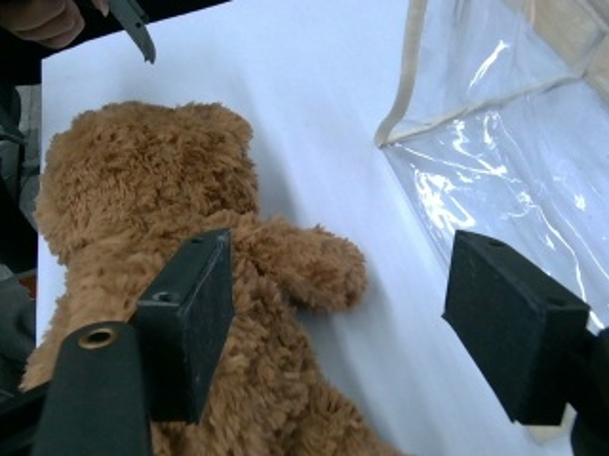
What's the distance to the spot at pixel (294, 426) from the camera position?
A) 39.2 centimetres
B) 79.3 centimetres
C) 19.3 centimetres

C)

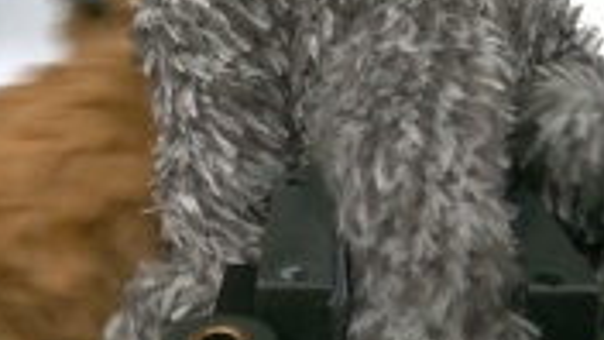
What's the distance to the spot at pixel (97, 293) from the camera position?
A) 24.5 centimetres
B) 6.7 centimetres
C) 3.5 centimetres
D) 12.8 centimetres

D)

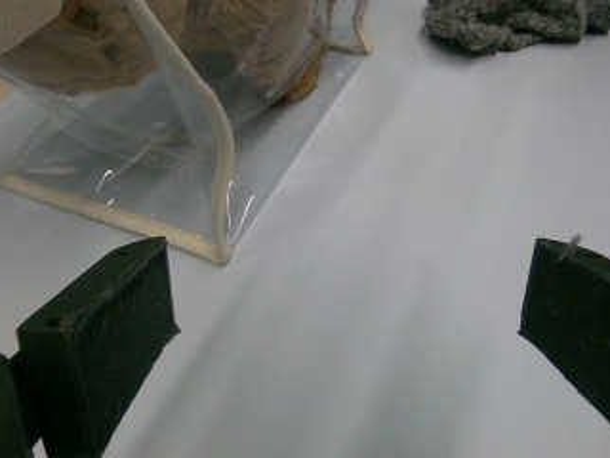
What's the distance to the spot at pixel (161, 168) from the camera position?
A) 30.1 centimetres
B) 15.3 centimetres
C) 117.5 centimetres
D) 59.5 centimetres

A)

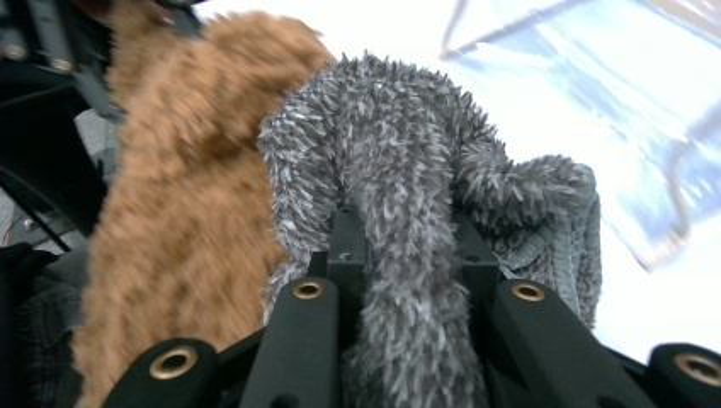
What's the distance to the spot at pixel (359, 136) from the camera position?
A) 31.2 centimetres
B) 17.9 centimetres
C) 54.3 centimetres
D) 10.3 centimetres

D)

